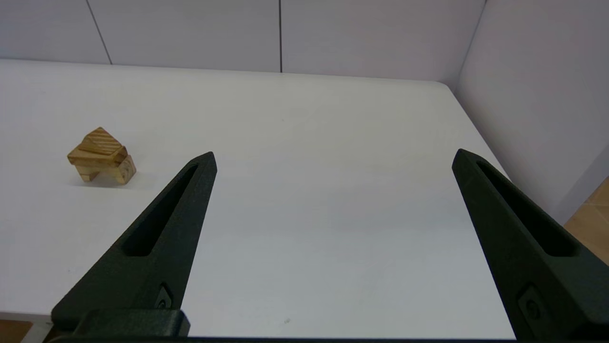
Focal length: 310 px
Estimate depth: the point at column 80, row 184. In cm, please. 39.2 centimeters
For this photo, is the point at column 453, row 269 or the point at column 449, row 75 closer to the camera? the point at column 453, row 269
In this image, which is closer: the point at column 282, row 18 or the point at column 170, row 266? the point at column 170, row 266
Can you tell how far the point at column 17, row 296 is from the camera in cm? 27.5 centimeters
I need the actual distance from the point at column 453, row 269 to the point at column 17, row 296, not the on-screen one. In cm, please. 40.6 centimeters
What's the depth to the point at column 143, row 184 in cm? 39.4 centimeters
